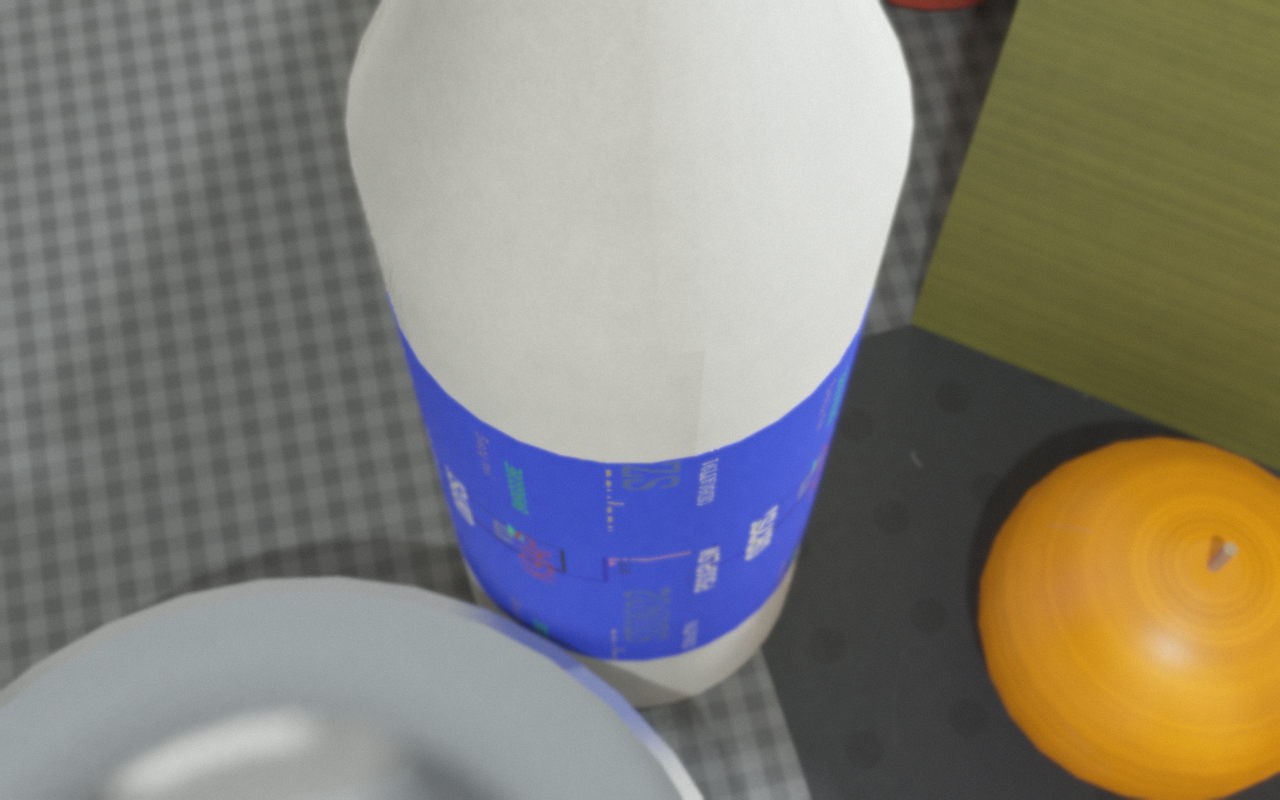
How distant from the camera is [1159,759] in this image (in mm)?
330

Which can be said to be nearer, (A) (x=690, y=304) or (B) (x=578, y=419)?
(A) (x=690, y=304)

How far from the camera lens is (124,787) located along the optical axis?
35.6 cm

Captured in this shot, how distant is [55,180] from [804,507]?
0.231 m

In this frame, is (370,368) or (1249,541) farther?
(370,368)

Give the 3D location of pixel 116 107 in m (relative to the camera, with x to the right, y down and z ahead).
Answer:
(-0.138, -0.077, 0.448)

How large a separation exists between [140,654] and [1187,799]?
213 millimetres

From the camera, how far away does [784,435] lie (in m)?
0.259

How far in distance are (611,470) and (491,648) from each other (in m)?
0.104

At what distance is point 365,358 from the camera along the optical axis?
0.419 meters

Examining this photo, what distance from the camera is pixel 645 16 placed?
0.181 meters

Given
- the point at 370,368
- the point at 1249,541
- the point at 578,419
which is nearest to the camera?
the point at 578,419

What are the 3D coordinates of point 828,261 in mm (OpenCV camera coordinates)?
(24, -18, 215)

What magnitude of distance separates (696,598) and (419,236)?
0.122m

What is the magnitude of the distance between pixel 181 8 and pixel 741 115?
309 millimetres

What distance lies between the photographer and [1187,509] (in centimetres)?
33.2

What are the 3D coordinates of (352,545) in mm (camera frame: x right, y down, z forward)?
(-67, 34, 400)

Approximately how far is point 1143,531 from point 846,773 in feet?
0.299

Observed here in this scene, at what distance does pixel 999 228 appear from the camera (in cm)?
37.0

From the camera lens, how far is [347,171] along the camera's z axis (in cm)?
44.0

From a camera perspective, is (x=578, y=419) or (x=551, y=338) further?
(x=578, y=419)

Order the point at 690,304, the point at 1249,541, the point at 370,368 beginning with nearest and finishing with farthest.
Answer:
the point at 690,304, the point at 1249,541, the point at 370,368

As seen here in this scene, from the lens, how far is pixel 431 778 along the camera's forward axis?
364mm
